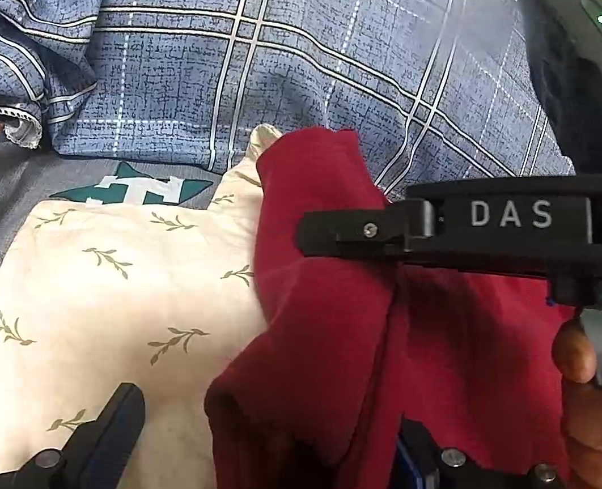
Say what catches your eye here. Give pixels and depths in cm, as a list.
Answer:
- cream leaf-print pillow (109, 322): 11.6 cm

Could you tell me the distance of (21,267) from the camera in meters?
0.119

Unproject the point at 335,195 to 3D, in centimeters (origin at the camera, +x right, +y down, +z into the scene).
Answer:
(1.3, -1.9, 13.1)

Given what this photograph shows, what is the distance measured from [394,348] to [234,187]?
0.163 metres

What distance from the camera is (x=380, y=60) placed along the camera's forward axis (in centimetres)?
22.4

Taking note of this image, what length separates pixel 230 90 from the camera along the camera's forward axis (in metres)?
0.212

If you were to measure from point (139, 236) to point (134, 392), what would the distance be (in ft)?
0.279

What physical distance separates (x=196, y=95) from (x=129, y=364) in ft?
0.589

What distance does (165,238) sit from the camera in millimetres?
160

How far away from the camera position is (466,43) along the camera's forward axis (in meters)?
0.233

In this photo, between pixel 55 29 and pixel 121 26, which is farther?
pixel 121 26

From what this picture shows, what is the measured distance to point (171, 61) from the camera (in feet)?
0.637

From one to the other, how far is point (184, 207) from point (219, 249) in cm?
3.9

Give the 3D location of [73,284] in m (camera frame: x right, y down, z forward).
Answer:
(-0.094, 0.014, 0.121)

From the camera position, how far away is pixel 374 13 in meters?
0.210

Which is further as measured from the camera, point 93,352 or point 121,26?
point 121,26

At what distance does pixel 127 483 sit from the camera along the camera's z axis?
0.258ft

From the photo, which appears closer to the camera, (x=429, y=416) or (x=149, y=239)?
(x=429, y=416)
